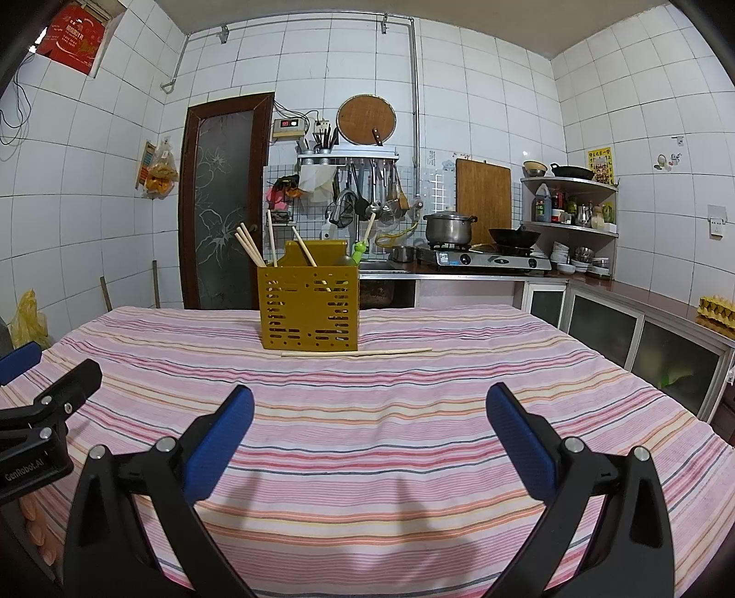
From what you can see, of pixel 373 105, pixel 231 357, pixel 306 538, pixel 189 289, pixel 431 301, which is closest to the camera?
pixel 306 538

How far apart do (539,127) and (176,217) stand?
9.088 ft

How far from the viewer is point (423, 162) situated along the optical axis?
1.620 metres

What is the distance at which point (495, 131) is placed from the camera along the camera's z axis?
1.610 metres

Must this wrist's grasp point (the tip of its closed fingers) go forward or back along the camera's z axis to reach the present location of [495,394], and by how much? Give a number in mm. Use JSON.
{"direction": "back", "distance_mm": 33}

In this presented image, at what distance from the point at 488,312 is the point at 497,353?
0.213 meters

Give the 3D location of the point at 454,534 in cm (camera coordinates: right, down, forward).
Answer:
(5.5, 15.0, 13.0)

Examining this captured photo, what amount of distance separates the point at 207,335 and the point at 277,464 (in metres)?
0.339

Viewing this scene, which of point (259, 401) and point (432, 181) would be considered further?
point (432, 181)

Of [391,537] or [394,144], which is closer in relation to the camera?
[391,537]

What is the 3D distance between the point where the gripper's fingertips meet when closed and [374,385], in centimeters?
20.6

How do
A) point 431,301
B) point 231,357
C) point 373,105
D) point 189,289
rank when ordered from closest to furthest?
point 231,357, point 431,301, point 373,105, point 189,289

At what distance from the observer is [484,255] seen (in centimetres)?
129.0

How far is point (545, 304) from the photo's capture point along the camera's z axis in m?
1.321

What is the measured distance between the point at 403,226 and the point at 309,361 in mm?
1441

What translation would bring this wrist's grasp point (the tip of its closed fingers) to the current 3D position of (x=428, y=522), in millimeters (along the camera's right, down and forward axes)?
(39, 110, 14)

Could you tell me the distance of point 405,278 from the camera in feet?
3.887

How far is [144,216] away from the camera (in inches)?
55.35

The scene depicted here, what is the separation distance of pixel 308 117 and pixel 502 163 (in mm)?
1350

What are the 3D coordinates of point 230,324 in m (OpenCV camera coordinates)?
(-0.270, 0.045, 0.508)

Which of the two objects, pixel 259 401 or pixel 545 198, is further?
pixel 545 198

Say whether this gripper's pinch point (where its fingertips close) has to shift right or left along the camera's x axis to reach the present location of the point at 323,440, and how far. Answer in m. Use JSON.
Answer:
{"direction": "left", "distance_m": 0.041}

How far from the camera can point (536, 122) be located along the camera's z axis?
1609 mm

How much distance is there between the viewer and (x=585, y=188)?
138.6cm

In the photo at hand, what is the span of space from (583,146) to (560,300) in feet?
4.443

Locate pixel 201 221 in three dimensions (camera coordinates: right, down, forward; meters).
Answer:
(-1.105, -0.531, 1.584)

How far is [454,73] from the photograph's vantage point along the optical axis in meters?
1.473
